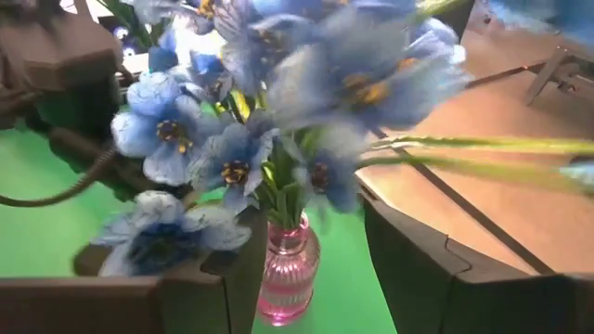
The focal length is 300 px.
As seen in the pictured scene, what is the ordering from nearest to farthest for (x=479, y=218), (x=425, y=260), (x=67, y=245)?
1. (x=425, y=260)
2. (x=67, y=245)
3. (x=479, y=218)

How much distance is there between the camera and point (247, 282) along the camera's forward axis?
2.98 inches

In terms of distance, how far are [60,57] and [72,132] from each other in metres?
0.070

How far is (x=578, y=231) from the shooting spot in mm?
1486

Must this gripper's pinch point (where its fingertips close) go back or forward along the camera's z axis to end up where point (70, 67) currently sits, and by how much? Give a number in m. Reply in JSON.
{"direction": "forward", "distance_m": 0.080}

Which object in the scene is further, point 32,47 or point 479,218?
point 479,218

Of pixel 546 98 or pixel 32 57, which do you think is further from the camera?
pixel 546 98

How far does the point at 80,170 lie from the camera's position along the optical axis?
0.826 ft

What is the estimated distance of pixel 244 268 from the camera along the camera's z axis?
0.072 m

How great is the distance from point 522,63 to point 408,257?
3.818 metres

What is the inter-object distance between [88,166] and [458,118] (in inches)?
93.22

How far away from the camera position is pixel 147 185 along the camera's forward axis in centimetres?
23.2

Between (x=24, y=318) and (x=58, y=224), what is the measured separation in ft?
1.312

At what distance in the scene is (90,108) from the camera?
0.220m

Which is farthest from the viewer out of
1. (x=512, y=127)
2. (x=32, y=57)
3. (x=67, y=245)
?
(x=512, y=127)

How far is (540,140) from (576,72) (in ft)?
2.386

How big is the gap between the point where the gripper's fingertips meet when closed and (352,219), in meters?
0.293

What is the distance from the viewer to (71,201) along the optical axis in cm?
37.1

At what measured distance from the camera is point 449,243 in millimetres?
72

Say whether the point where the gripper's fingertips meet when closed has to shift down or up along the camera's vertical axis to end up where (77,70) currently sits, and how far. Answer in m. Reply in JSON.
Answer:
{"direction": "up", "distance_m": 0.079}

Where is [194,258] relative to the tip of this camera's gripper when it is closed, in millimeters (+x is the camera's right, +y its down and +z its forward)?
(-33, 2, -44)

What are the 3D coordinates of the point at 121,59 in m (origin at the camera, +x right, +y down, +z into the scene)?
(-0.126, -0.075, 0.216)

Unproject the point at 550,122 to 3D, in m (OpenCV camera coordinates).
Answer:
(1.898, -0.305, 2.212)

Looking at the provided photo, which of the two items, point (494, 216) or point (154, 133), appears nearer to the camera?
point (154, 133)

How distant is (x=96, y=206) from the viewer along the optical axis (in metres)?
0.369

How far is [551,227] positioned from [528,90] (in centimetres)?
152.9

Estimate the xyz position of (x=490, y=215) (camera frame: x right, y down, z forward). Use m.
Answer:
(0.993, 0.263, 1.518)
